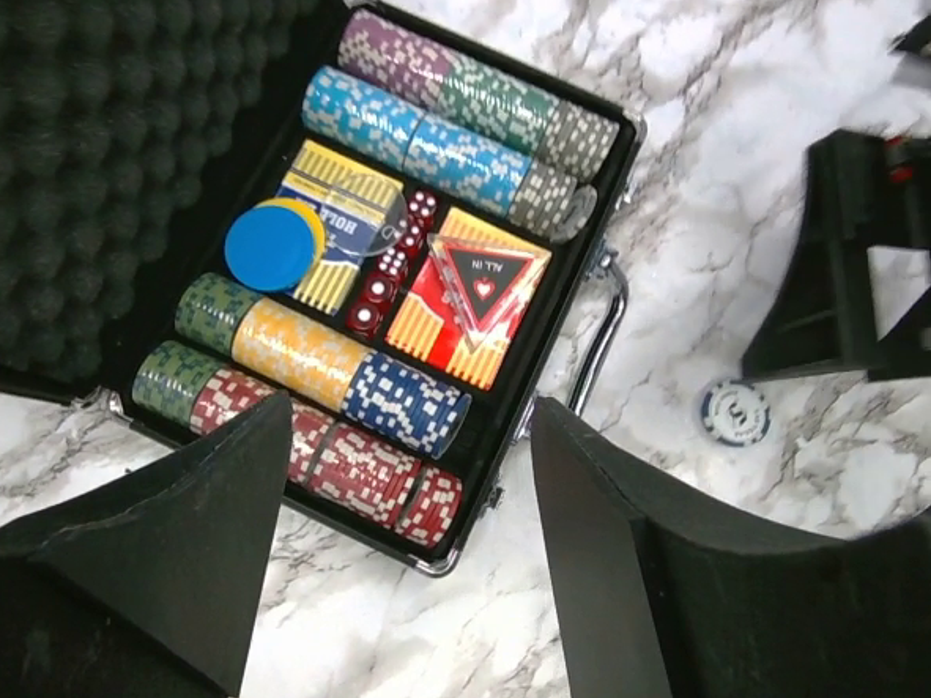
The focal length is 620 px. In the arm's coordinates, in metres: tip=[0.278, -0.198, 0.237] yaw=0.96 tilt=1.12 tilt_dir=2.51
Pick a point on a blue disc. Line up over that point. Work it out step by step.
Blue disc: pixel (270, 241)
Going straight down, the gripper lands at: (410, 456)
Error right in the image ≈ -0.080 m
Error up in the image ≈ 0.119 m
Image right, in the arm's axes = (cos(yaw), sin(yaw)) = (cos(0.96), sin(0.96)) = (0.574, 0.819)
Image up, in the arm's axes = (-sin(yaw), cos(yaw)) = (-0.819, 0.574)
Move = error right × image right + error up × image up = -0.080 × (0.574, 0.819) + 0.119 × (-0.819, 0.574) = (-0.143, 0.003) m
Target = tip + move = (0.278, -0.198) + (-0.143, 0.003) = (0.135, -0.195) m
Length of the move = √((-0.143)² + 0.003²) = 0.143 m
Lined up already (within 0.02 m)? 0.143 ≥ 0.02, so no
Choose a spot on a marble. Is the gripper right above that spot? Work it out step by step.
Marble: pixel (745, 52)
Going straight down, the gripper lands at: (410, 456)
Error right in the image ≈ 0.235 m
Error up in the image ≈ 0.280 m
Image right, in the arm's axes = (cos(yaw), sin(yaw)) = (cos(0.96), sin(0.96)) = (0.574, 0.819)
Image up, in the arm's axes = (-sin(yaw), cos(yaw)) = (-0.819, 0.574)
Move = error right × image right + error up × image up = 0.235 × (0.574, 0.819) + 0.280 × (-0.819, 0.574) = (-0.094, 0.353) m
Target = tip + move = (0.278, -0.198) + (-0.094, 0.353) = (0.184, 0.155) m
Length of the move = √((-0.094)² + 0.353²) = 0.365 m
Lined up (within 0.02 m)? 0.365 ≥ 0.02, so no
